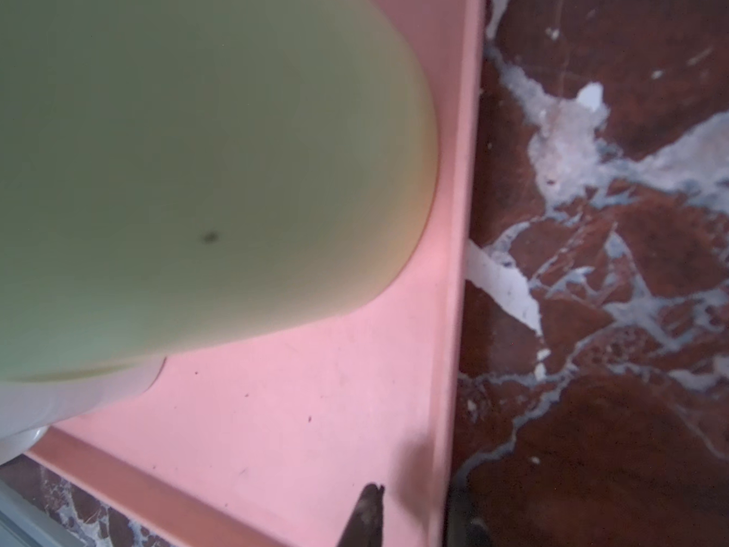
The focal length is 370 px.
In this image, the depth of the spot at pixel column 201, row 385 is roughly 139 mm.
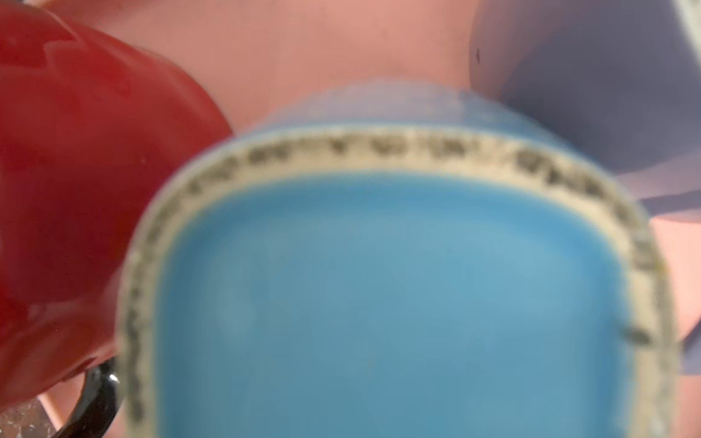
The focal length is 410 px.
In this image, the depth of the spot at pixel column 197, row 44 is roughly 142 mm.
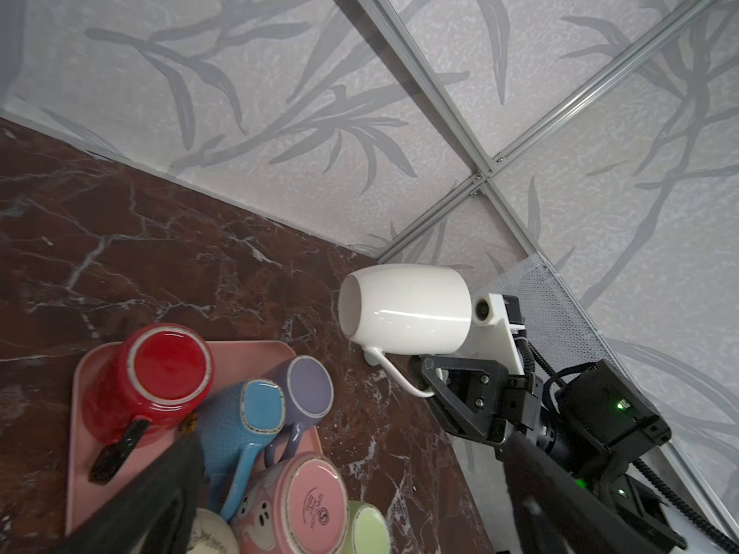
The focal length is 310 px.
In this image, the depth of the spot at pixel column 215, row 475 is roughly 301 mm.
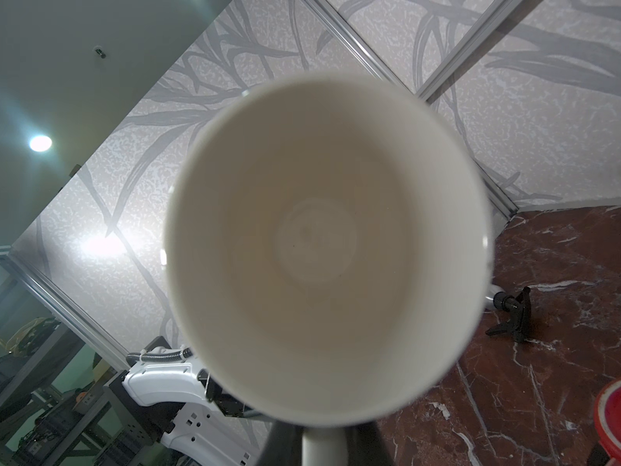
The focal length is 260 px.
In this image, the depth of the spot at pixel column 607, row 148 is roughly 439 mm.
